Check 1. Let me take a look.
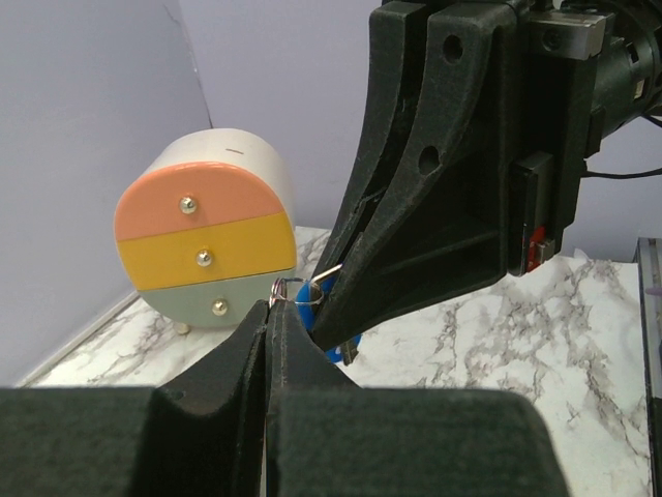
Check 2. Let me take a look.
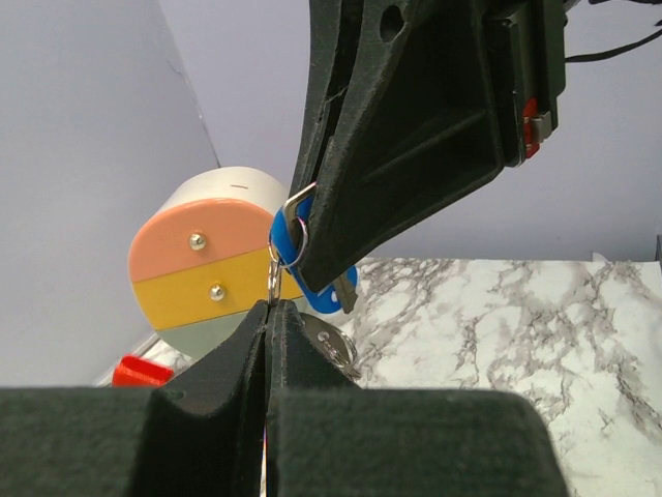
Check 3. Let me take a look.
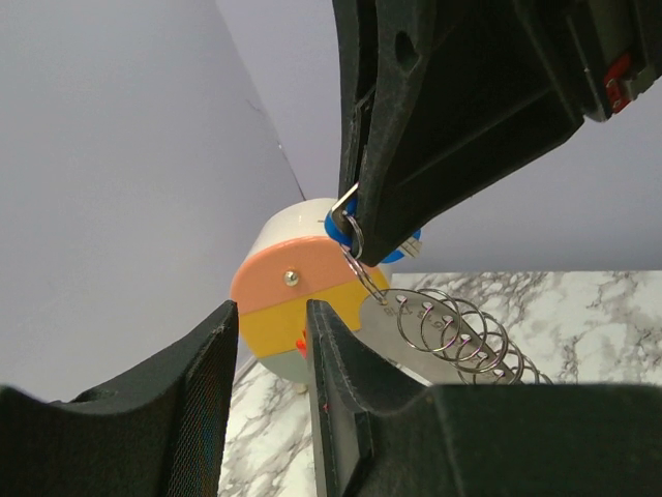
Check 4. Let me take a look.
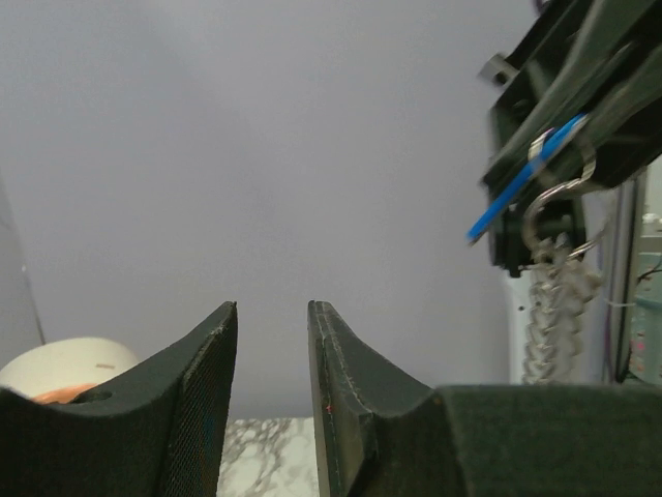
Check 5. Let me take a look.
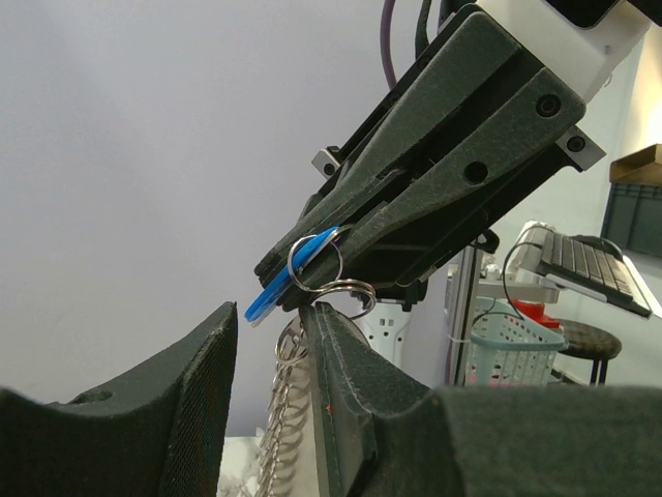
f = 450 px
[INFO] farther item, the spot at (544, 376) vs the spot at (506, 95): the spot at (544, 376)
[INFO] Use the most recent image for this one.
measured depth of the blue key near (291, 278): 14.5 cm
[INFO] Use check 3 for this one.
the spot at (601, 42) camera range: 10.8 cm
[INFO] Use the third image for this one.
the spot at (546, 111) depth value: 13.7 cm
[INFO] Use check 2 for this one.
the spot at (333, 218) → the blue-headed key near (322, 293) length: 3.0 cm
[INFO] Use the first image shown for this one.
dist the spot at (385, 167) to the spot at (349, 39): 61.1 cm
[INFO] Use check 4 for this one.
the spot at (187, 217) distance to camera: 76.3 cm
